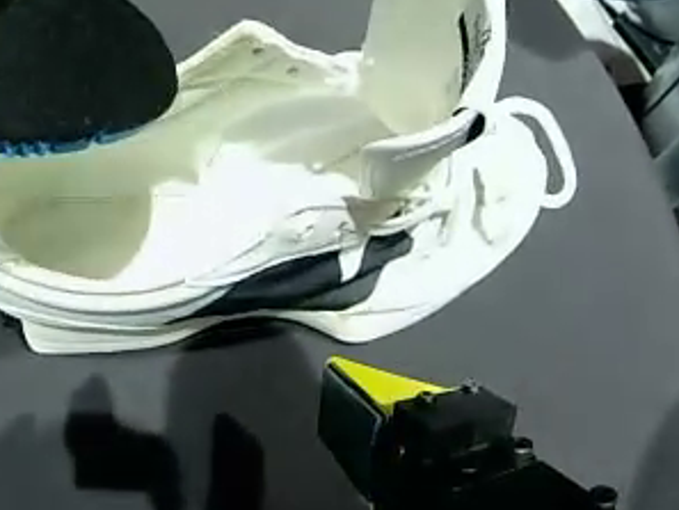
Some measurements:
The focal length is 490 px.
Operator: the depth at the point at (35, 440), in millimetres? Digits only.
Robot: 183
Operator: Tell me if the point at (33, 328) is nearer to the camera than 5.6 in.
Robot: No
